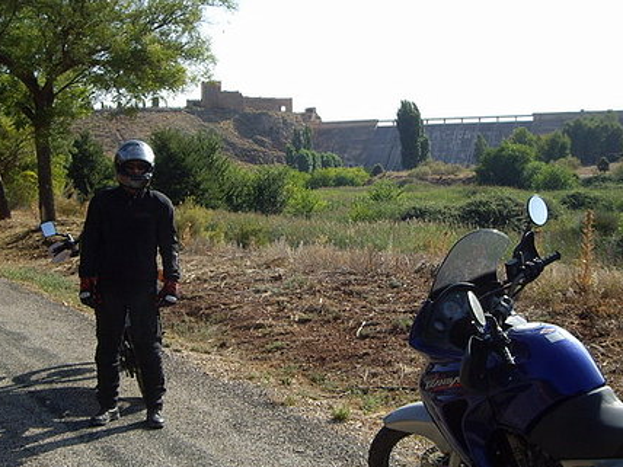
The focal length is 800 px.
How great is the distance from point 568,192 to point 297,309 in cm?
6072

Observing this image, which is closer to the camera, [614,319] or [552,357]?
[552,357]

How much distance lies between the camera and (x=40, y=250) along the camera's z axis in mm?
22227

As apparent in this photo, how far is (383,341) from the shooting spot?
8916mm

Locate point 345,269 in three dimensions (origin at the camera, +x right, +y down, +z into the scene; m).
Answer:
(0.58, 0.62, 13.54)

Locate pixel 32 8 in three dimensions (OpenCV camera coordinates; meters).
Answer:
(-8.26, -6.71, 24.34)

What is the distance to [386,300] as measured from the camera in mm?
10940

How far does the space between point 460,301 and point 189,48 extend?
24.6m

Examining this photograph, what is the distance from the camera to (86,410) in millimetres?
6735

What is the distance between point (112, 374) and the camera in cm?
647

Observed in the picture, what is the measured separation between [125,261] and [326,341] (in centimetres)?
338

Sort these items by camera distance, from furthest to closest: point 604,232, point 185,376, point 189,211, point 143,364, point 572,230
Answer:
1. point 604,232
2. point 572,230
3. point 189,211
4. point 185,376
5. point 143,364

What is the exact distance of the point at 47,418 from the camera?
21.5ft

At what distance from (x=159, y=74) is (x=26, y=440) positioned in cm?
2138

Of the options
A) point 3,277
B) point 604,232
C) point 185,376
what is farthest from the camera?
point 604,232

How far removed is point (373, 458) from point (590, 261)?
6497mm

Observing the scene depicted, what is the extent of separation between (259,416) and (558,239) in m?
22.8

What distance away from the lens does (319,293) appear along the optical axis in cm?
1175

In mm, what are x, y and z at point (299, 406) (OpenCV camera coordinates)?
(-100, 1456, 6783)

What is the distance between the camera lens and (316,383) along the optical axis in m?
7.63

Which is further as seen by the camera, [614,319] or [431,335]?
[614,319]

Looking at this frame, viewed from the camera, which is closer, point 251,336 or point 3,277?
point 251,336

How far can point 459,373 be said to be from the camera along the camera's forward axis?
3.49 meters
